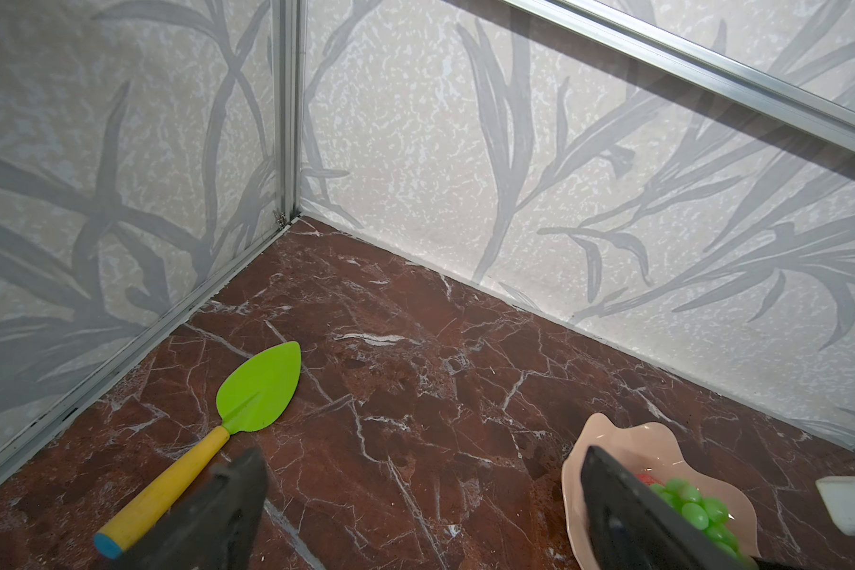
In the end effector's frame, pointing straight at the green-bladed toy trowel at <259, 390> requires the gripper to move down.
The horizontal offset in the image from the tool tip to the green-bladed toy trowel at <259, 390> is 17.6 cm left.
